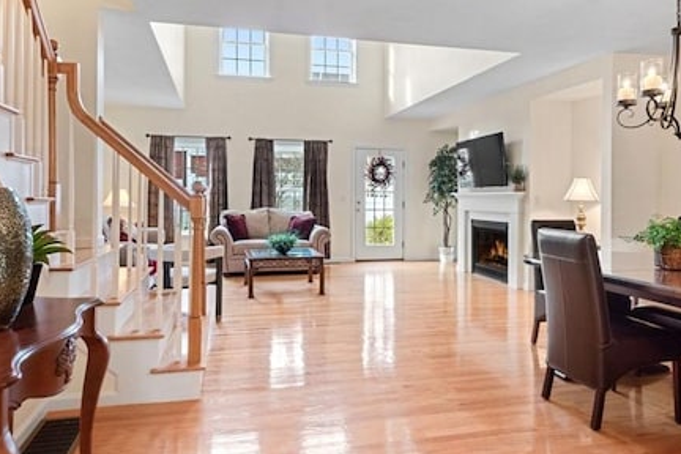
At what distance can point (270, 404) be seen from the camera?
9.29ft

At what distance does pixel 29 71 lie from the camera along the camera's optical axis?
2.41m

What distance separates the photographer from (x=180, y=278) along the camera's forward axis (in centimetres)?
284

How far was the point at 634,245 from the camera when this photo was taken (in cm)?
495

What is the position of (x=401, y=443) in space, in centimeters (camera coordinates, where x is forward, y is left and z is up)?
(240, -28, -101)

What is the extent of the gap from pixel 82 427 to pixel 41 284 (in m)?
0.83

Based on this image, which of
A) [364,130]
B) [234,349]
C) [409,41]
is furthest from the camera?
[364,130]

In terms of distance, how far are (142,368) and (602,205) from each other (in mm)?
4367

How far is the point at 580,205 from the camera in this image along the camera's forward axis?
5.95 meters

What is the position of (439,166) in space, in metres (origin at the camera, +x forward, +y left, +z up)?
(8.47, -1.68, 1.05)

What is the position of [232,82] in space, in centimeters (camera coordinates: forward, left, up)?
(811, 180, 241)

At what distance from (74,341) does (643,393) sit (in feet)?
10.2

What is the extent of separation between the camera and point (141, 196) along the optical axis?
2990mm

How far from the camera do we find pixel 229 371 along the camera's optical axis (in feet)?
11.0

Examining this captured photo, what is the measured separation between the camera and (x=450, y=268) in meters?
7.98

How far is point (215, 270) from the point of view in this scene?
16.1 ft

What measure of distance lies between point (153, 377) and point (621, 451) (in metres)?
2.37

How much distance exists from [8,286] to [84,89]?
262 centimetres

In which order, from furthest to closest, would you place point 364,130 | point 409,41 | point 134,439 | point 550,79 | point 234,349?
point 364,130, point 550,79, point 409,41, point 234,349, point 134,439

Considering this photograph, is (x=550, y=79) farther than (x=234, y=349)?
Yes

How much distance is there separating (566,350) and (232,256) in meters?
5.18

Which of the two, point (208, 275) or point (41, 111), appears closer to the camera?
point (41, 111)

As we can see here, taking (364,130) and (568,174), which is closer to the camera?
(568,174)
